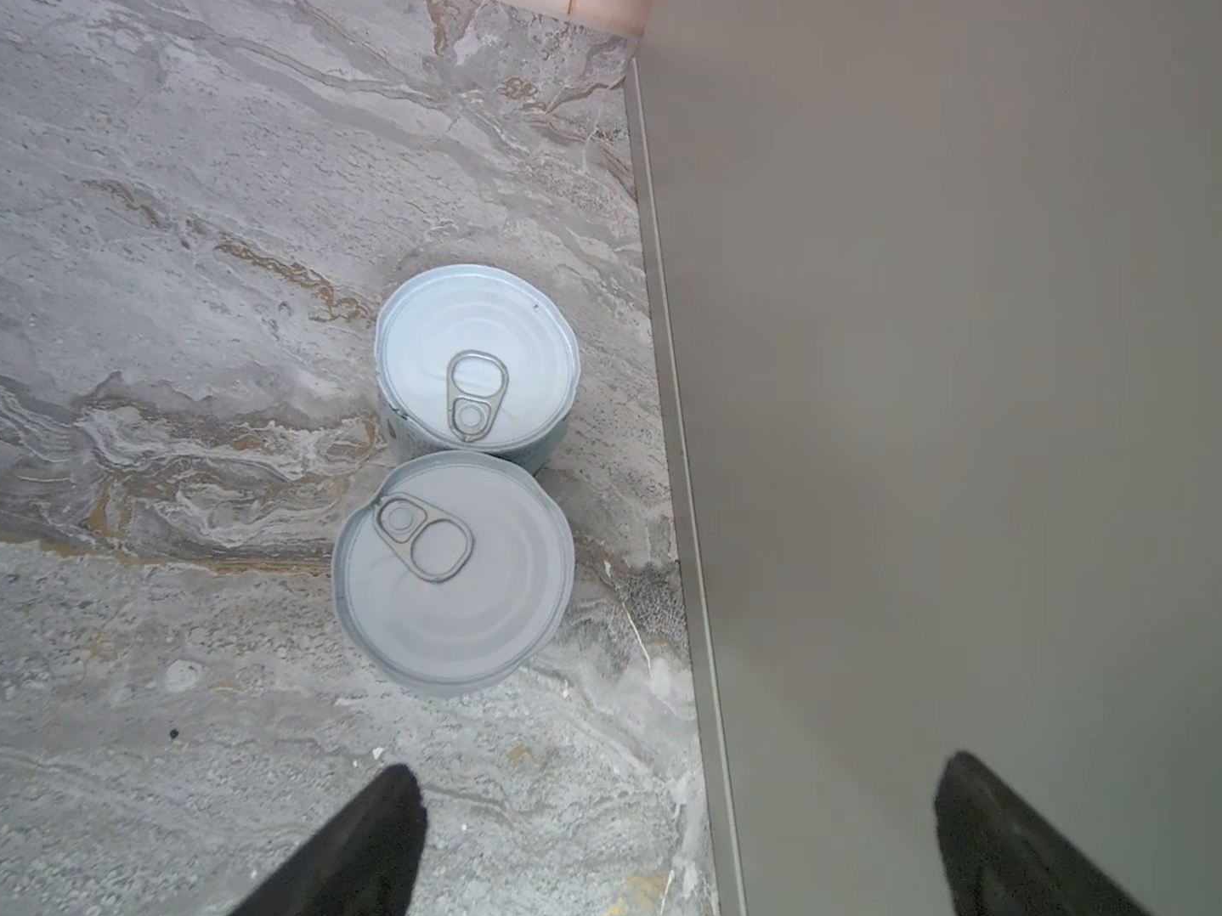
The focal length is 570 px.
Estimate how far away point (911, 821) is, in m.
0.15
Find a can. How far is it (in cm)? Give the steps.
Pixel: (477, 354)
Opposite edges: (467, 449), (487, 266)
Size in the image = √((487 − 467)² + (449 − 266)²) = 184 px
True size ≈ 7.1 cm
Depth = focal length × true size ÷ size in the image = 570 × 7.1 ÷ 184 = 22.0 cm
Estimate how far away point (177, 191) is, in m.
0.26
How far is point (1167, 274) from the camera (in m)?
0.10
